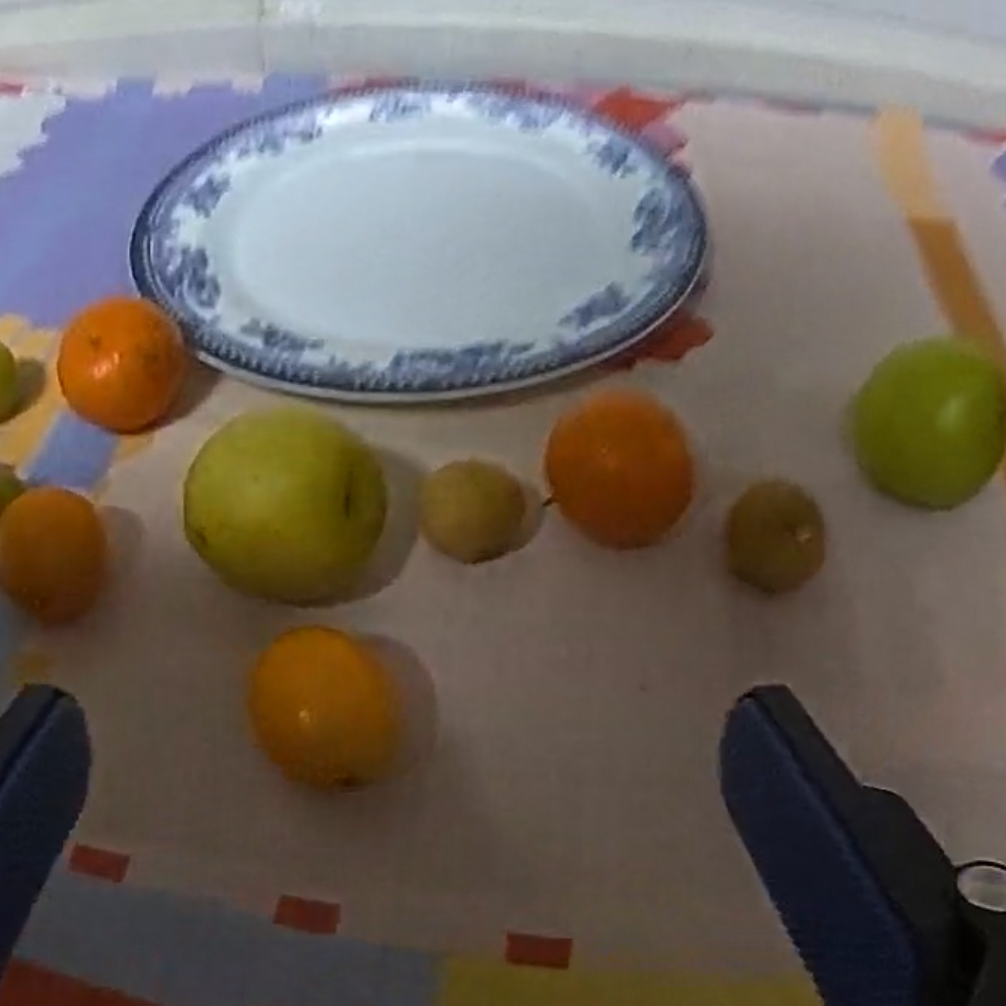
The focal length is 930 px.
Teleop here, how wide is the yellow-green pear-like fruit so I can set the jaws?
[A] 0.025 m [B] 0.051 m [C] 0.006 m [D] 0.012 m
[B]
distance camera the green apple
[A] 0.225 m [B] 0.564 m [C] 0.356 m
[A]
Could you figure out which of the empty blue-rimmed white plate and the yellow-green pear-like fruit is farther away?
[A] the empty blue-rimmed white plate [B] the yellow-green pear-like fruit
[A]
